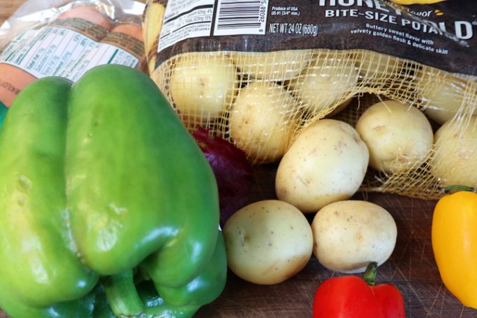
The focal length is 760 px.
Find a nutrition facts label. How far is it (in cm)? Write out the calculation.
Location: (63, 54)
Edges: (1, 54), (137, 58)
Apparent size = sqrt((137 - 1)^2 + (58 - 54)^2) = 136 px
True size: about 7.2 cm
Depth = focal length * true size / apparent size = 760 * 7.2 / 136 = 40.2 cm
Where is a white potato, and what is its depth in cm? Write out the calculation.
Location: (267, 242)
Edges: (226, 248), (311, 234)
Apparent size = sqrt((311 - 226)^2 + (248 - 234)^2) = 86 px
True size: about 3.9 cm
Depth = focal length * true size / apparent size = 760 * 3.9 / 86 = 34.5 cm
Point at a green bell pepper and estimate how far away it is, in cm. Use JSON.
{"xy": [99, 210], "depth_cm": 28.4}
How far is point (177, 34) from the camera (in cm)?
36.6
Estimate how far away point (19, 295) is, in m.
0.295
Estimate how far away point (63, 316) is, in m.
0.313
